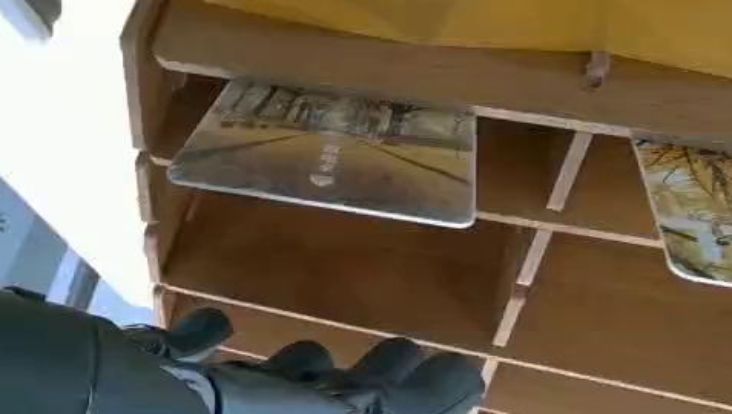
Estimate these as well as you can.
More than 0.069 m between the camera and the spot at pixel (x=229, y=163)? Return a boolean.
True
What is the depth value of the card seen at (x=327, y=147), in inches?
~5.1 in.
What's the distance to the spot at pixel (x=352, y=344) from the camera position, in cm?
~22.1 cm.
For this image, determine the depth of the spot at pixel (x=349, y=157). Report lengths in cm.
~12.7 cm.
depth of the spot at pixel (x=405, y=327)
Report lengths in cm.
~20.0 cm.
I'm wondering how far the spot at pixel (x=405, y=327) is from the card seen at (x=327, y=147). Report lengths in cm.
~8.7 cm.
